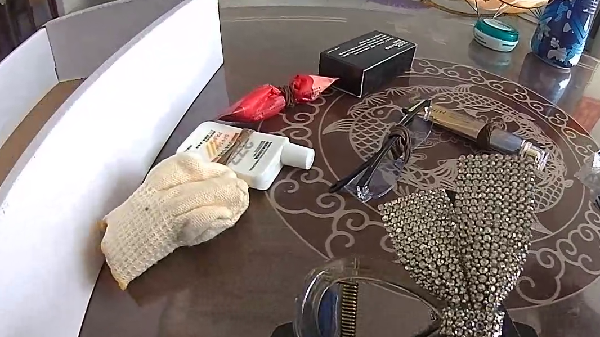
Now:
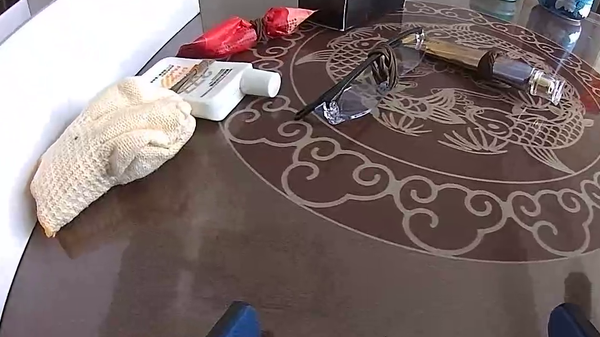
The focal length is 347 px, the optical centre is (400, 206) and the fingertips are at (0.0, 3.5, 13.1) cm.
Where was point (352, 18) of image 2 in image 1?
[368, 87]
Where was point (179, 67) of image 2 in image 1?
[220, 133]
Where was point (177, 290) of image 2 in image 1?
[237, 333]
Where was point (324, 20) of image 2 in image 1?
[342, 85]
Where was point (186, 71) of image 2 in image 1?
[228, 138]
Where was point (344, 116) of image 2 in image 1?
[372, 195]
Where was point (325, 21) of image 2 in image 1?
[343, 86]
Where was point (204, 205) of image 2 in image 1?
[259, 265]
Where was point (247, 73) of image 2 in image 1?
[286, 148]
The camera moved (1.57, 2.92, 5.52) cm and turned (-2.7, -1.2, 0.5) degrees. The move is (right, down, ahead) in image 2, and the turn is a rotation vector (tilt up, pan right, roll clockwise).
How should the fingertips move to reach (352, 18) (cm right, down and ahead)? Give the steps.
In image 1: (368, 87)
Lens distortion: too large to triangulate
Estimated depth: about 27.1 cm
Right of the camera: about -4.2 cm
Down from the camera: about -16.5 cm
From the fingertips = (right, down, depth) - fingertips = (-4.2, -16.5, 27.1) - (0.0, 3.5, 13.1) = (-4.2, -20.0, 14.0) cm
Between the fingers? no
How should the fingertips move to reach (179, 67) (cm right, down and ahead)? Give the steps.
In image 1: (220, 133)
Lens distortion: too large to triangulate
Estimated depth: about 19.4 cm
Right of the camera: about -15.6 cm
Down from the camera: about -9.9 cm
From the fingertips = (right, down, depth) - fingertips = (-15.6, -9.9, 19.4) - (0.0, 3.5, 13.1) = (-15.6, -13.4, 6.3) cm
Between the fingers? no
